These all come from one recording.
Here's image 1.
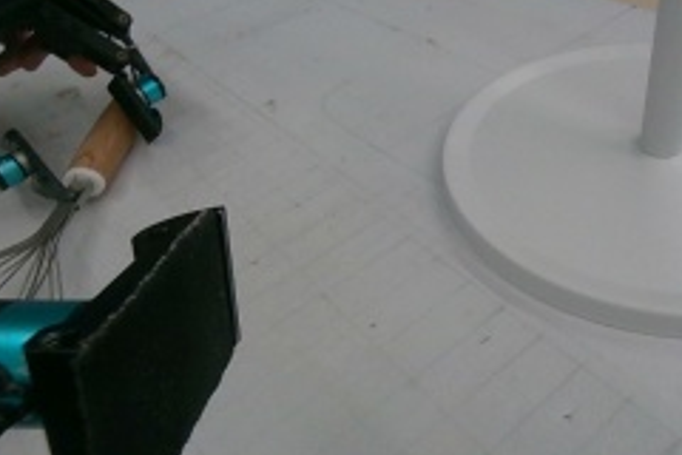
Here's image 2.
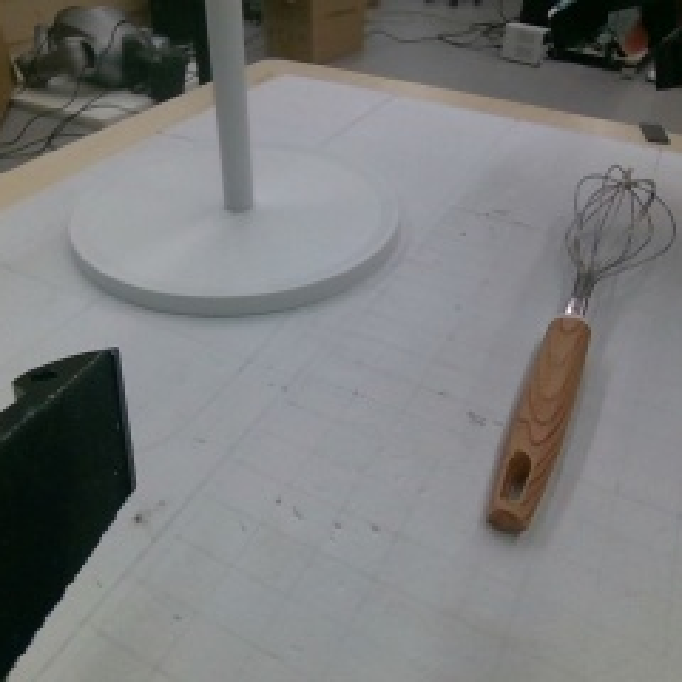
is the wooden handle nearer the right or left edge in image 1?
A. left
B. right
A
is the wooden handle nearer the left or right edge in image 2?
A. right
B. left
A
